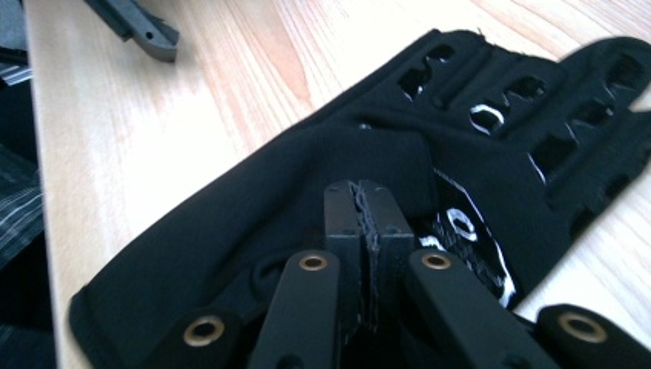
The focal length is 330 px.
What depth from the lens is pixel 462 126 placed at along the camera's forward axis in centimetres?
11.5

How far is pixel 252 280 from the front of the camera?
0.10 metres

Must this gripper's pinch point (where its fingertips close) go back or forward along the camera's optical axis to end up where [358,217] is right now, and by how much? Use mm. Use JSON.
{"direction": "back", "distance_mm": 30}

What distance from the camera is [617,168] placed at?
98 millimetres

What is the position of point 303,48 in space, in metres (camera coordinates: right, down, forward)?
(-0.011, -0.066, 0.163)

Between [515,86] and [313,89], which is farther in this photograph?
[313,89]

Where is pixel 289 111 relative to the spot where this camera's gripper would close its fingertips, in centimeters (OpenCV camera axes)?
(-2.5, -3.9, 3.5)

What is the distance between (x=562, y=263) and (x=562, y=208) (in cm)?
1.6

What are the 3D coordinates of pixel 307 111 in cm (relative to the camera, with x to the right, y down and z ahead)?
(-0.7, -3.2, 14.6)

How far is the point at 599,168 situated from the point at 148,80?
0.616ft

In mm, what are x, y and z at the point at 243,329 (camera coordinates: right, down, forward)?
(-14, 24, 56)

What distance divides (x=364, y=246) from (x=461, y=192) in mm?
43

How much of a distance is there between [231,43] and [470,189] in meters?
0.14

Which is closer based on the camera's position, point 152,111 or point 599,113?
point 599,113

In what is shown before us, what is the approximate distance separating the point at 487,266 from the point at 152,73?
171 millimetres

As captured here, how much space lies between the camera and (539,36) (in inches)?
5.99

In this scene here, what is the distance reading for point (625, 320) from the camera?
0.302 feet

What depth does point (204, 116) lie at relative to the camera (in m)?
0.15

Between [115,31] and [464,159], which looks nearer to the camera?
[464,159]

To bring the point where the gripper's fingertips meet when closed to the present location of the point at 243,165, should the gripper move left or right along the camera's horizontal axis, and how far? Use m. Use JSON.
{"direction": "left", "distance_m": 0.042}

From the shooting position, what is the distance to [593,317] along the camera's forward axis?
0.06m

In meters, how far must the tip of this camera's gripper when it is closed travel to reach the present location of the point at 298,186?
0.02

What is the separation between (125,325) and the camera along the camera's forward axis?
0.09 m

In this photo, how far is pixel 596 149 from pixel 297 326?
105 mm

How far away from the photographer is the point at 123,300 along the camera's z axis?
0.09 meters
